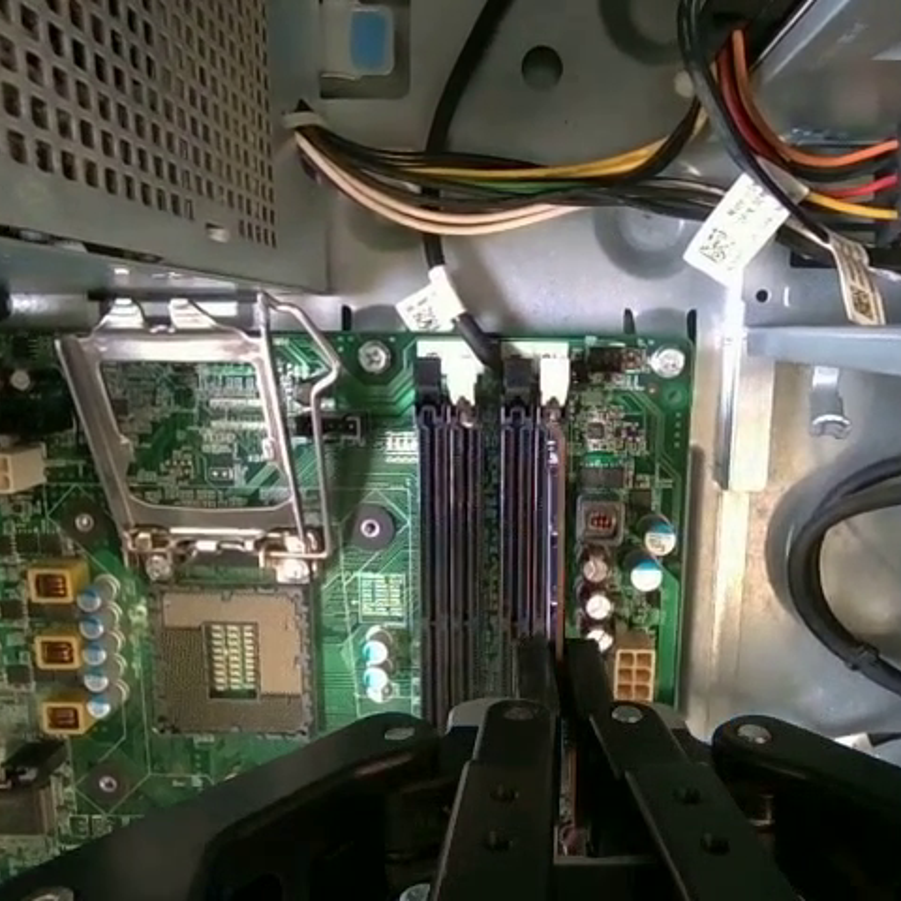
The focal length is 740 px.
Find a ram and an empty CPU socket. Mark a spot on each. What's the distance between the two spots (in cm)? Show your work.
Ram: pixel (552, 543), depth ≈ 18.3 cm
Empty CPU socket: pixel (233, 657), depth ≈ 19.7 cm
Gap in the image plane ≈ 9.0 cm
Depth gap = 19.7 - 18.3 = 1.4 cm
Straight-line distance = √(gap in the image plane² + depth gap²) = √(9.0² + 1.4²) = 9.1 cm
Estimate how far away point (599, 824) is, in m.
0.106
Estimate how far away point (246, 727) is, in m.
0.200
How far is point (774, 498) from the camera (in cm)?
20.3
